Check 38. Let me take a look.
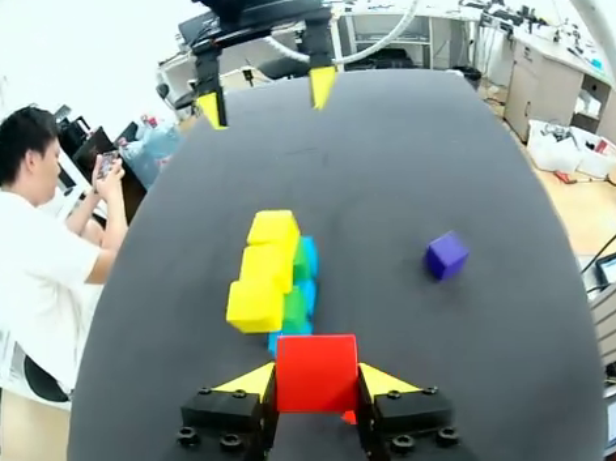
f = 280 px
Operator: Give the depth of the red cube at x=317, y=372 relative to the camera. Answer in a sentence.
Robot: The red cube at x=317, y=372 sits about 9.3 centimeters away.
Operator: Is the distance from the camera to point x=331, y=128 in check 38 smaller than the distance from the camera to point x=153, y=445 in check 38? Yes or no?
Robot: no
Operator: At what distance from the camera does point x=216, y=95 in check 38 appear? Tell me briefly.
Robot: 22.2 centimeters from the camera.
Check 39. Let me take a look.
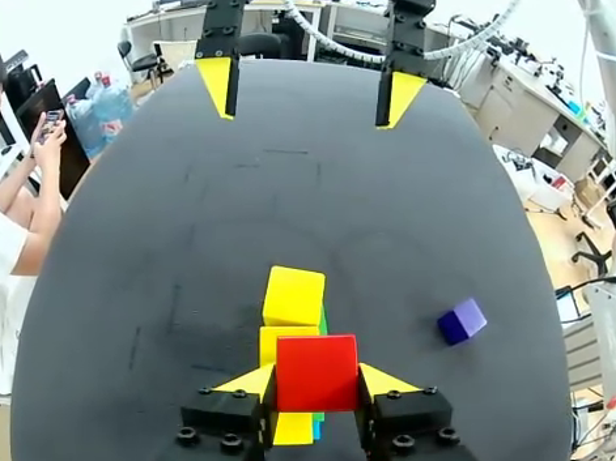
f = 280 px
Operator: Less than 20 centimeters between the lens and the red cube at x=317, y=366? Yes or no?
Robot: yes
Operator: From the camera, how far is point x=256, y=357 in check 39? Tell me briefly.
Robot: Depth: 20.3 centimeters.
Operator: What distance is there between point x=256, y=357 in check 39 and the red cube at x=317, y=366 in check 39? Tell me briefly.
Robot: ~12.8 centimeters
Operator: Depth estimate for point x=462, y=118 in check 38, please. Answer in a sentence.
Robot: That's 43.0 centimeters.
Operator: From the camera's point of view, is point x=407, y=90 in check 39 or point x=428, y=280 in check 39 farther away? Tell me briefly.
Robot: Probably point x=428, y=280 in check 39.
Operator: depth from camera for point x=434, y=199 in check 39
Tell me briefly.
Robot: Roughly 32.9 centimeters from the viewpoint.
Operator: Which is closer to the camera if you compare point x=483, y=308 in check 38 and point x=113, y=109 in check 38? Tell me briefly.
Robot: point x=483, y=308 in check 38
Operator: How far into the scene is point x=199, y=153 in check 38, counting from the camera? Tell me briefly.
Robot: Approximately 51.7 centimeters.
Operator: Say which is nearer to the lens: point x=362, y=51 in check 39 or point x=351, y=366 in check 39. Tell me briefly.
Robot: Point x=351, y=366 in check 39, by the look of it.
